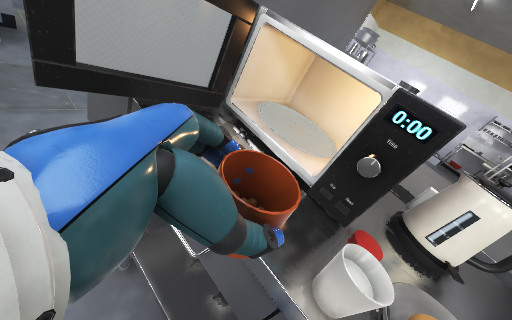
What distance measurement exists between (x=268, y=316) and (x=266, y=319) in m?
0.015

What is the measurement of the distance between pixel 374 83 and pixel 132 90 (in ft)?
1.619

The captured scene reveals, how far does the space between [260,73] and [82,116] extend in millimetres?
1556

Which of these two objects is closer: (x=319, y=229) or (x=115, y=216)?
(x=115, y=216)

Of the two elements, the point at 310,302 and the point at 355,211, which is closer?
the point at 310,302

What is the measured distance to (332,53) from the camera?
427mm

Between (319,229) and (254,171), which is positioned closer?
(254,171)

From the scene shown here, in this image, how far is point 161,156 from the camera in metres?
0.081

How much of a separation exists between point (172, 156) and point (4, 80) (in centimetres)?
225.6

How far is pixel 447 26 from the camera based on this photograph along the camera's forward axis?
6696 mm

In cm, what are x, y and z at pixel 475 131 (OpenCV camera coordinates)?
(680.8, -88.4, 642.6)

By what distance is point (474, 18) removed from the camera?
5357mm

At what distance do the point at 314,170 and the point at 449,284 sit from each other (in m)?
0.415

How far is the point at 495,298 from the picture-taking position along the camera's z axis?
541 mm

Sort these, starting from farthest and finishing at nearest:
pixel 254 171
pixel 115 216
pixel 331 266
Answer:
pixel 331 266 > pixel 254 171 > pixel 115 216

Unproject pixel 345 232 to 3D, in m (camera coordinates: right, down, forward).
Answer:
(0.201, 0.163, 0.465)

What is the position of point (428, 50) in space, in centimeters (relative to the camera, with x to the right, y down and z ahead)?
(591.2, -375.3, 710.1)

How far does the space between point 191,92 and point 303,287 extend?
48.5cm

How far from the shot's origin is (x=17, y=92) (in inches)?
55.72

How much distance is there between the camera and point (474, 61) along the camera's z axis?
6500 millimetres

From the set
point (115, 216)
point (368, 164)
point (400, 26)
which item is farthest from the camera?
point (400, 26)

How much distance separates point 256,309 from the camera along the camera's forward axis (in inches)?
14.58

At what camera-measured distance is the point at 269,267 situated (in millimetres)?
316
